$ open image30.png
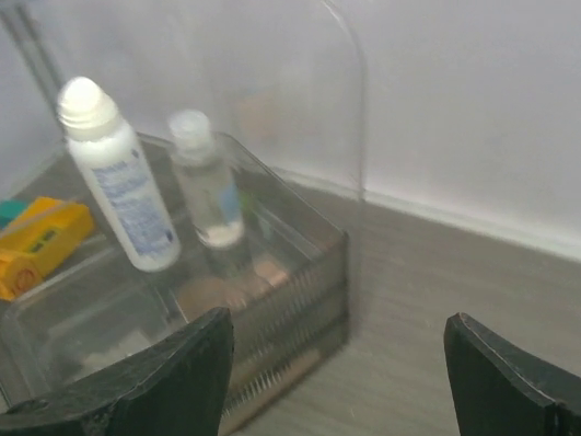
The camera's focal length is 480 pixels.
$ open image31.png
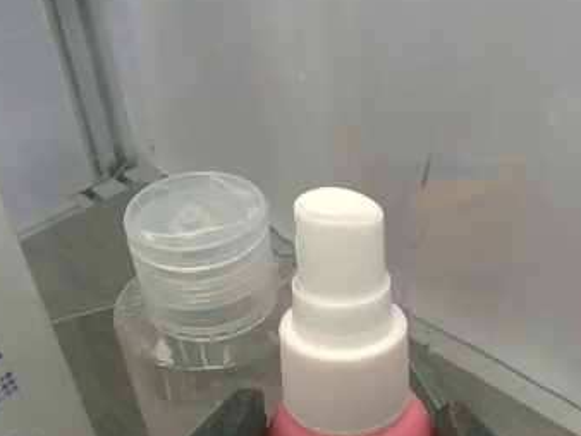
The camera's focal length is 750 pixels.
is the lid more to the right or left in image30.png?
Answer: left
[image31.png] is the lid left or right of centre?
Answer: left
